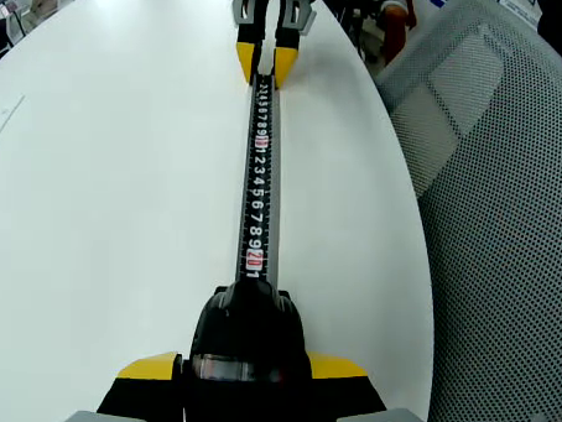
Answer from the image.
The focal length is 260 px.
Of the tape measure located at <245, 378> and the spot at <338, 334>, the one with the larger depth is the spot at <338, 334>.
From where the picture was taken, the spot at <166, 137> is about 228 mm away.
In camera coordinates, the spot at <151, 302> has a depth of 159 mm.
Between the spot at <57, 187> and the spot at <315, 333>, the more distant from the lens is the spot at <57, 187>.
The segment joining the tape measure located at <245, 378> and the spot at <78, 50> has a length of 632 mm.
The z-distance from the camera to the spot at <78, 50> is 348 mm.
